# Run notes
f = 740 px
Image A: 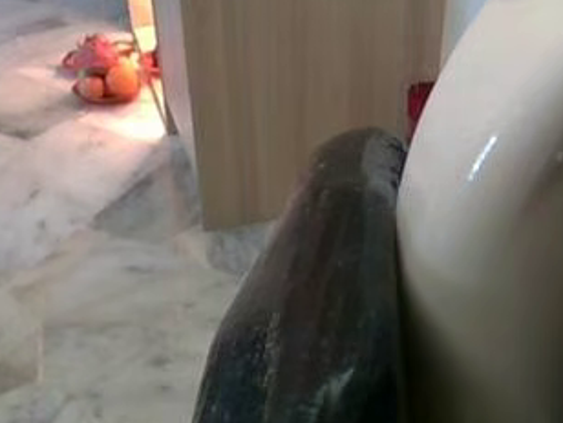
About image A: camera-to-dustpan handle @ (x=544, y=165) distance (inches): 2
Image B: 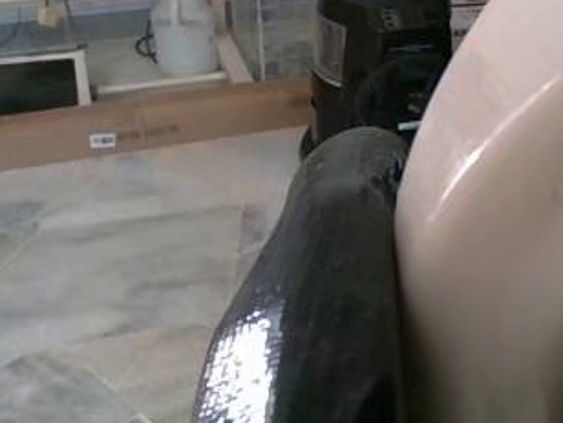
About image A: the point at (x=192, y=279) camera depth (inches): 50
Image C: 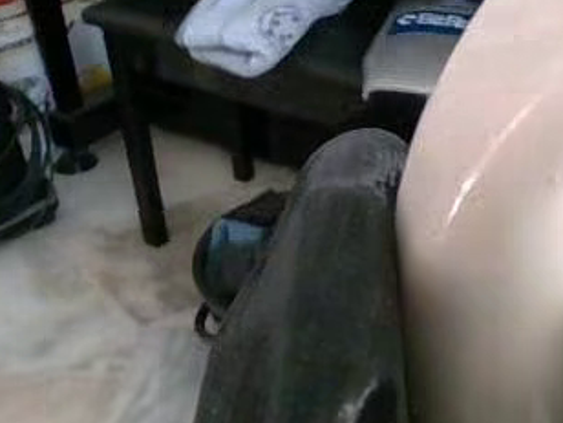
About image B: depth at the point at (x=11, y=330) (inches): 46
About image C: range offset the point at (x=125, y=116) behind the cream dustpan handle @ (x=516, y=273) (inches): 46
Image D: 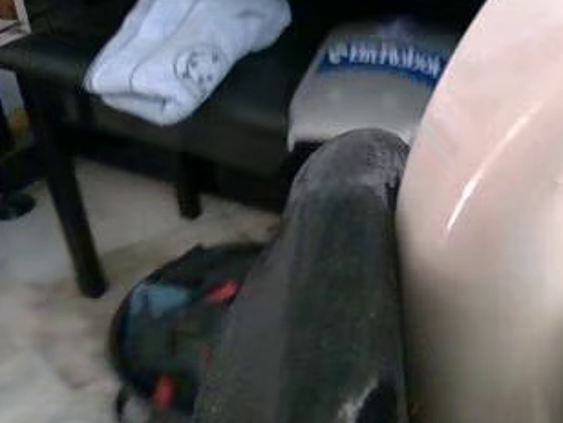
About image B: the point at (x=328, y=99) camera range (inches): 51
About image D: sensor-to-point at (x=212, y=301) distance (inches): 34
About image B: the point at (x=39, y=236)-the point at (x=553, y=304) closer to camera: point at (x=553, y=304)
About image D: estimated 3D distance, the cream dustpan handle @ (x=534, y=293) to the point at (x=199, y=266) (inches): 33
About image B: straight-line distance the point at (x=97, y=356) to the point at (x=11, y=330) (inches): 6
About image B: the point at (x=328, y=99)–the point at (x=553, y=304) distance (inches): 49
